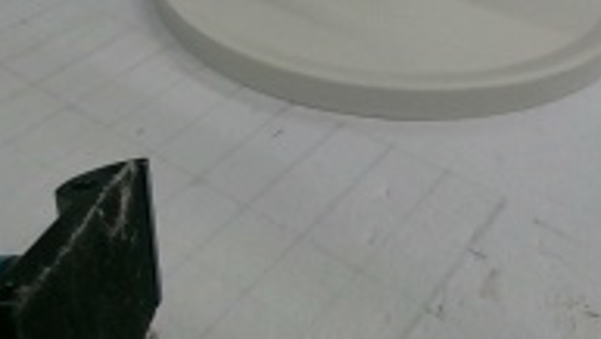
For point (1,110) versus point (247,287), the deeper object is point (1,110).
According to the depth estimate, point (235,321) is 16.7 centimetres from the camera.
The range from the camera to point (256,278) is 17.6 centimetres.
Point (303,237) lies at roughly 18.6 centimetres from the camera.
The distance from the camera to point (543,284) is 17.4 centimetres.
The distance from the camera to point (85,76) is 24.3 centimetres.
